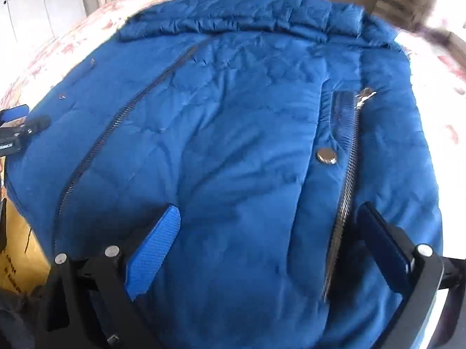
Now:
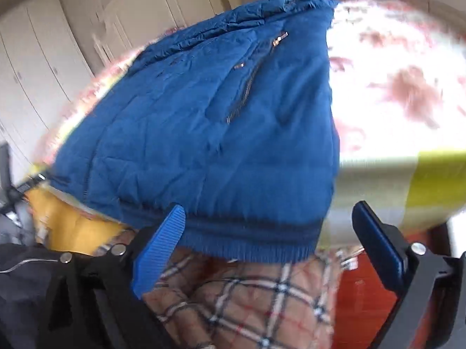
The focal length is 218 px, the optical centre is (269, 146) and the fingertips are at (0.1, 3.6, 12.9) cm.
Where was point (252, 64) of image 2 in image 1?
[345, 163]
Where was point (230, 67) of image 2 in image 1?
[307, 147]
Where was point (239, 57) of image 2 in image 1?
[315, 120]
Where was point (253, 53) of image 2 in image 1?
[334, 120]
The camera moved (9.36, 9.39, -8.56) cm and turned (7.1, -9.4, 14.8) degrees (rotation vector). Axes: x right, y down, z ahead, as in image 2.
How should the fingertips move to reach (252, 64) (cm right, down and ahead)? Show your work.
Same point in image 1: (345, 163)
Lens distortion: small
Corrected for the turn = (345, 163) rotated by (-7.1, 9.4, -14.8) degrees = (395, 166)
Disparity in x = 395 − 252 = 143 px
Pixels from centre = 395 − 269 = 126 px
Depth = (focal length × move right − pixels from centre × move ahead) / disparity = (218 × 9.36 − 126 × (-8.56)) / 143 = (2040.48 − (-1078.56)) / 143 = 3119.04 / 143 = 21.8 cm
Right of the camera ≈ -1.8 cm
Down from the camera ≈ -8.6 cm
Offset = (right, down, depth) − fingertips = (-1.8, -8.6, 21.8) − (0.1, 3.6, 12.9) = (-1.9, -12.2, 8.9) cm
Is that point where the fingertips would close? no
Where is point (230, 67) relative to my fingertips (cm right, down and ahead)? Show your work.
Same point in image 1: (307, 147)
Lens distortion: small
Corrected for the turn = (307, 147) rotated by (-7.1, 9.4, -14.8) degrees = (348, 160)
Disparity in x = 348 − 230 = 118 px
Pixels from centre = 348 − 269 = 79 px
Depth = (focal length × move right − pixels from centre × move ahead) / disparity = (218 × 9.36 − 79 × (-8.56)) / 118 = (2040.48 − (-676.24)) / 118 = 2716.72 / 118 = 23.0 cm
Right of the camera ≈ -4.4 cm
Down from the camera ≈ -8.9 cm
Offset = (right, down, depth) − fingertips = (-4.4, -8.9, 23.0) − (0.1, 3.6, 12.9) = (-4.5, -12.5, 10.1) cm
Is that point where the fingertips would close? no
